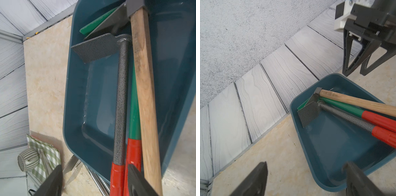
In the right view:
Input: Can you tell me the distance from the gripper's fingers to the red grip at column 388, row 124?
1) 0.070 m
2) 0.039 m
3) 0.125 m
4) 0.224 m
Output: 4
